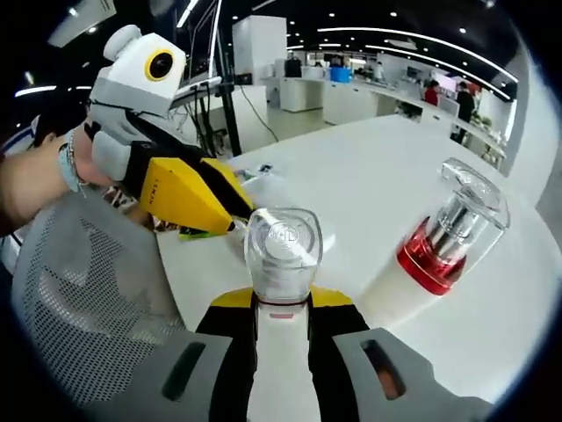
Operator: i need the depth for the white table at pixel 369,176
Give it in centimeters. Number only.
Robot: 34.0
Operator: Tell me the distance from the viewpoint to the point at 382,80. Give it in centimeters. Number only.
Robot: 366.5
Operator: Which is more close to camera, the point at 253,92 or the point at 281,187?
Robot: point at 281,187
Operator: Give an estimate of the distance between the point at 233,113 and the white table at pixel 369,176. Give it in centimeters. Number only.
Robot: 48.7
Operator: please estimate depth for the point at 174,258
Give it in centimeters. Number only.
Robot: 21.7
